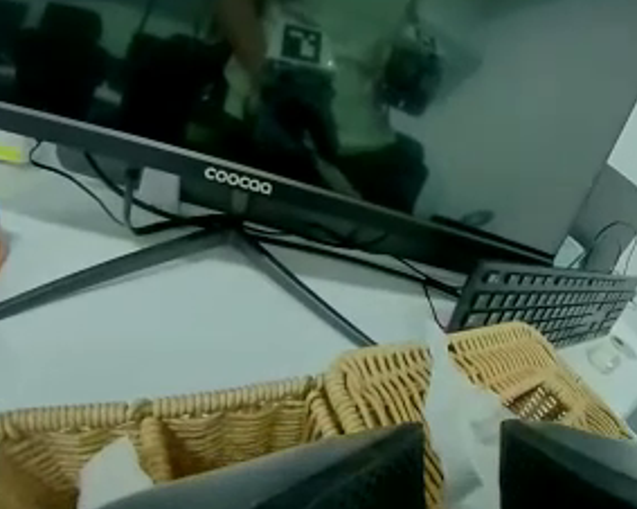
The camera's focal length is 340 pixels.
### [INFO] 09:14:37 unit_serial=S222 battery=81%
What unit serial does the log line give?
The log line gives the unit serial as S222.

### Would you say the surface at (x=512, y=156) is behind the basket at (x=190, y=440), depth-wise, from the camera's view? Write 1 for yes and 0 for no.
1

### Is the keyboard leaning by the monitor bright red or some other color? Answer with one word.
Black

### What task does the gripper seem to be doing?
It seems to be handling white tissue or paper at the woven baskets on the desk.

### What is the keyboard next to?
The keyboard is next to the monitor, behind a woven basket.

